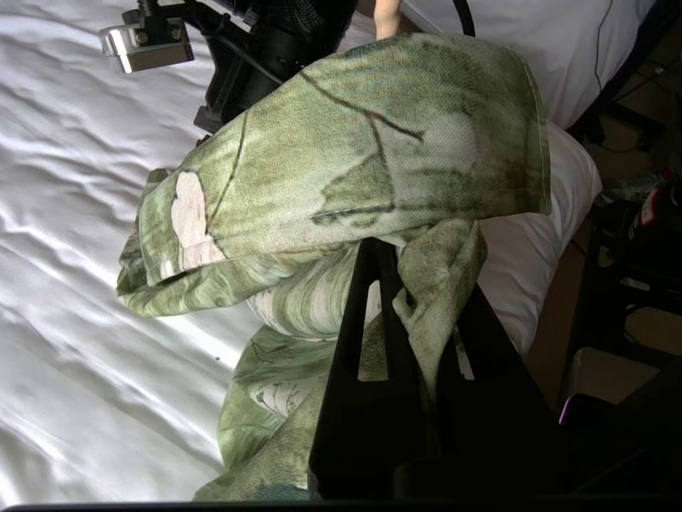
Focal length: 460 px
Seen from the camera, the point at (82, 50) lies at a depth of 0.564 m.
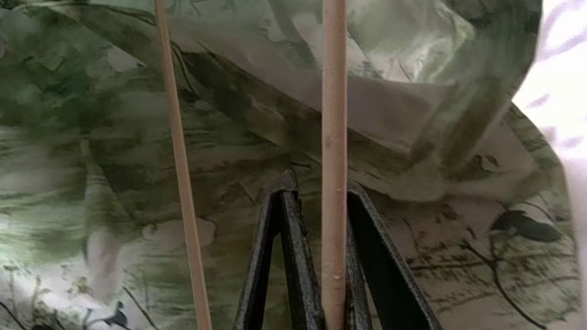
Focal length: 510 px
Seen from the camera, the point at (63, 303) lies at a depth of 0.256 m.
